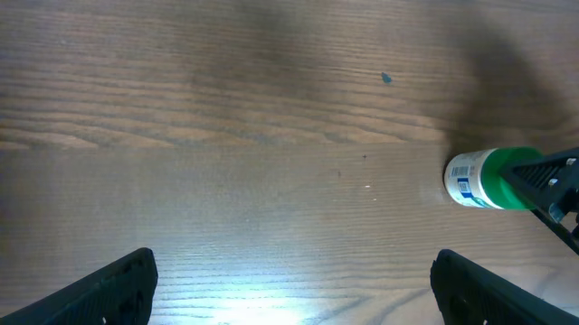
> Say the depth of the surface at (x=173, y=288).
29.8cm.
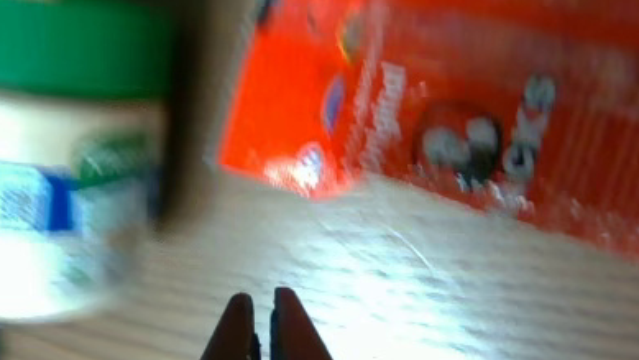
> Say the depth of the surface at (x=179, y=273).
18.0cm.
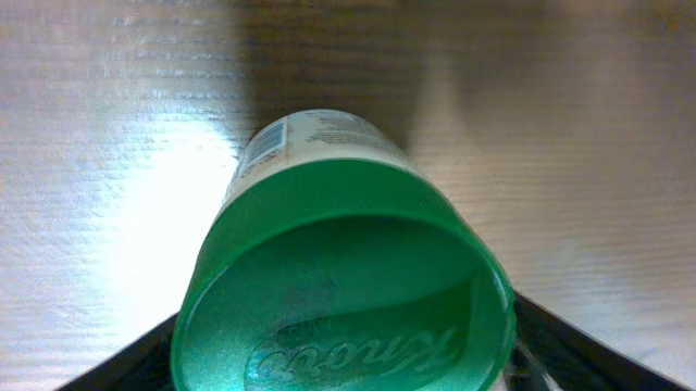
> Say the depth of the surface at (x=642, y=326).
20.8cm.
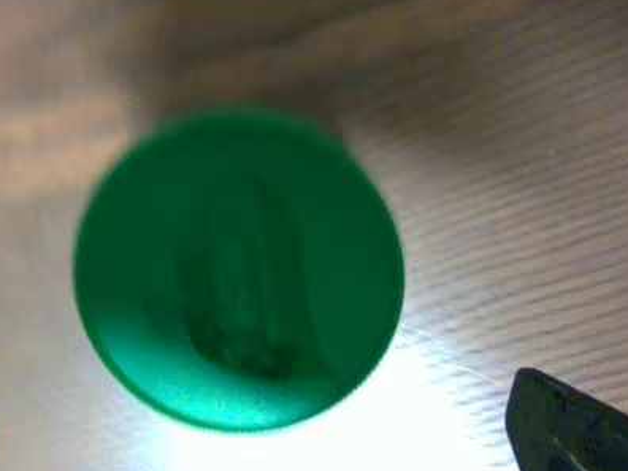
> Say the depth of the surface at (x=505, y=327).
18.8cm.
